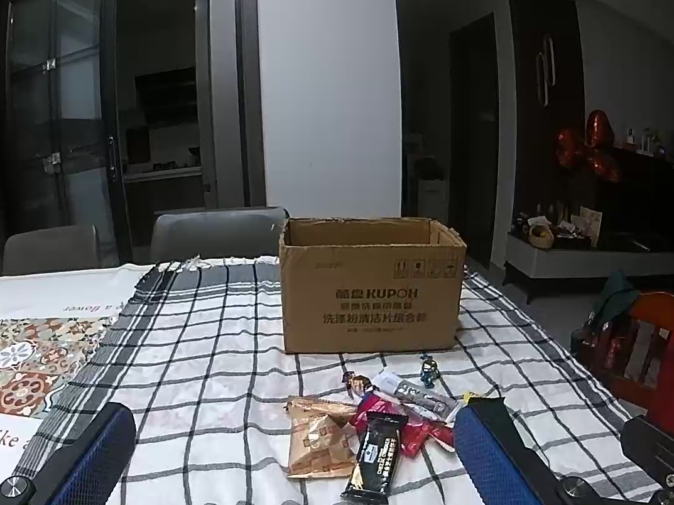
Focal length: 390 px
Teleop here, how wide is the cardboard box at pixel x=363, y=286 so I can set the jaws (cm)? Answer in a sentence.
Measured across, the cardboard box at pixel x=363, y=286 comes to 22.5 cm.
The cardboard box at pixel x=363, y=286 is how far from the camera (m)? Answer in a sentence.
From the viewpoint of this photo, the cardboard box at pixel x=363, y=286 is 0.463 m away.
